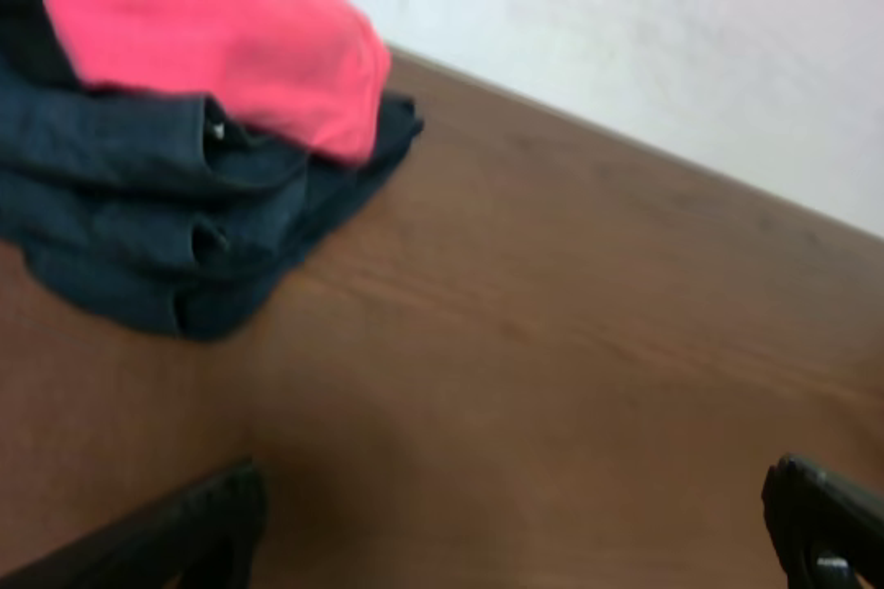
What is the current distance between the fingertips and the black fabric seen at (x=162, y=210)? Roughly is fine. 210 mm.
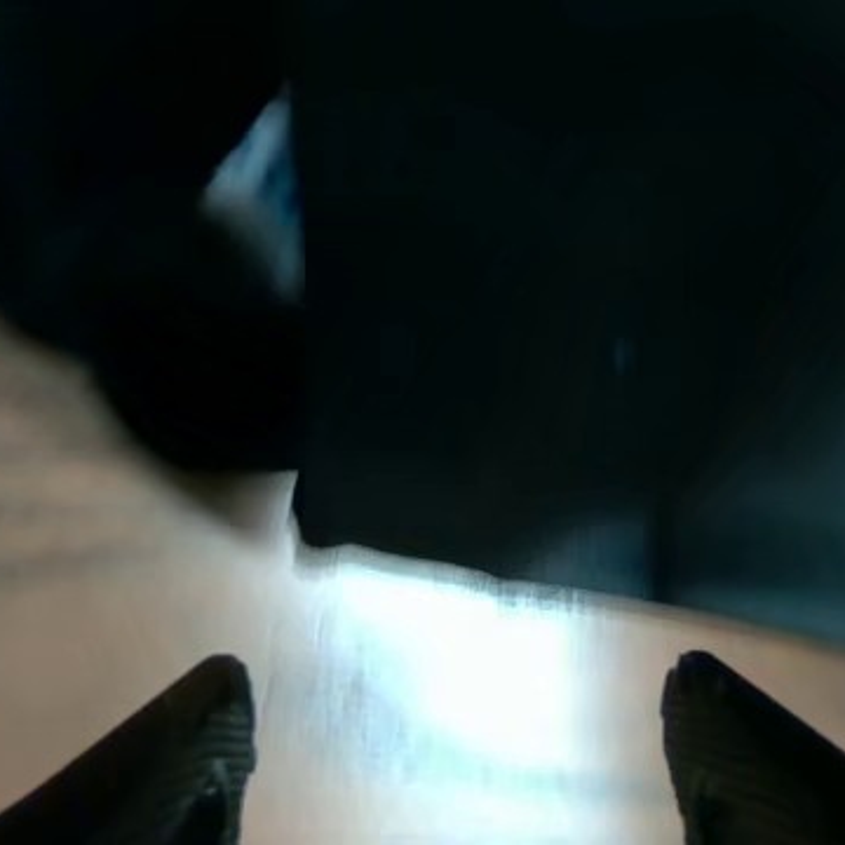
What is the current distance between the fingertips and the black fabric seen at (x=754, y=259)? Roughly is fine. 67 mm.
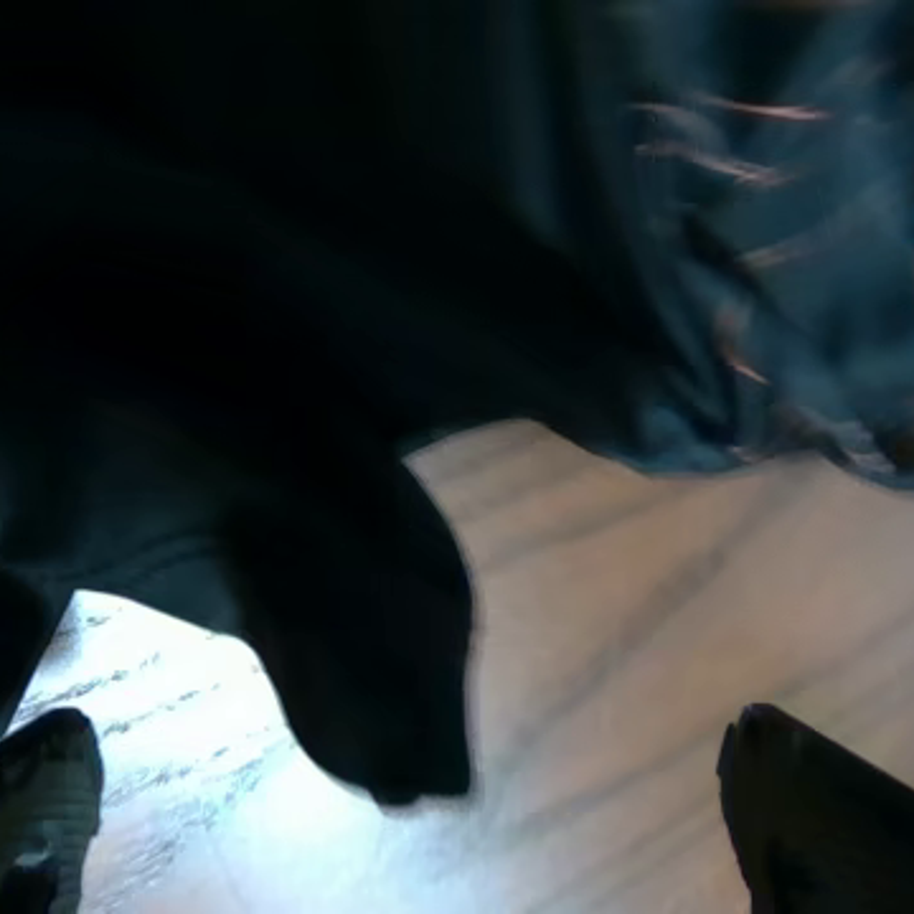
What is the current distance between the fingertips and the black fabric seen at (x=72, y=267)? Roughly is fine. 65 mm.
